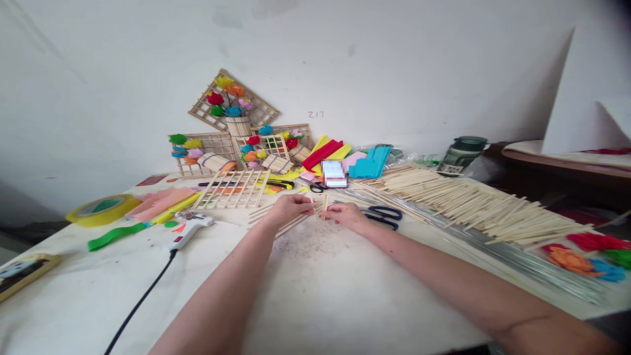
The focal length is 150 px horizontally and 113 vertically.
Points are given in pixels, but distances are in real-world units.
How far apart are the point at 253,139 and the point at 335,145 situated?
1.046 feet

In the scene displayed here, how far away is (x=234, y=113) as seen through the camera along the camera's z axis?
0.508m

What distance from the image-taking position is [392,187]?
0.455 meters

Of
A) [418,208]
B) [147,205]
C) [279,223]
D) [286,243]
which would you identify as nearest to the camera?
[279,223]

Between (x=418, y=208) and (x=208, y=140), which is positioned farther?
(x=208, y=140)

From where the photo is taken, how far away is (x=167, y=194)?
1.596 feet

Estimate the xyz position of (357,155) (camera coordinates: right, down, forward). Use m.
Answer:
(0.197, -0.111, 0.639)

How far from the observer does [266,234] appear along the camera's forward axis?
26.2 centimetres

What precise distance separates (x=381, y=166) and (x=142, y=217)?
2.436 ft

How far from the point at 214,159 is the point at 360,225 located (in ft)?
1.849

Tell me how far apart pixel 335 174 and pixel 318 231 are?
0.266m

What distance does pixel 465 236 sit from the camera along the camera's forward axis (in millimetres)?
317

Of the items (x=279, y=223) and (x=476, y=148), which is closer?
(x=279, y=223)

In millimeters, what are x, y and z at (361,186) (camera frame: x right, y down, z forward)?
(168, 43, 504)

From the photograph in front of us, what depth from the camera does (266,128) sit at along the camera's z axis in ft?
1.810

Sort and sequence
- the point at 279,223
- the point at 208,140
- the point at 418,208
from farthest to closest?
the point at 208,140, the point at 418,208, the point at 279,223

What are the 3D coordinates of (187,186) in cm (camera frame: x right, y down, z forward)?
(-43.2, 4.8, 54.3)

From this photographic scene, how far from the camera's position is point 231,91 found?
1.539 ft

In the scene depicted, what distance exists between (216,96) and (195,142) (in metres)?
0.212

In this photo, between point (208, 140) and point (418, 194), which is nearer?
point (418, 194)

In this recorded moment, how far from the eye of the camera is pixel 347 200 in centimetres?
44.9

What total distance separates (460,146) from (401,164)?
0.176 m

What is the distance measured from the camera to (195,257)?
307 millimetres
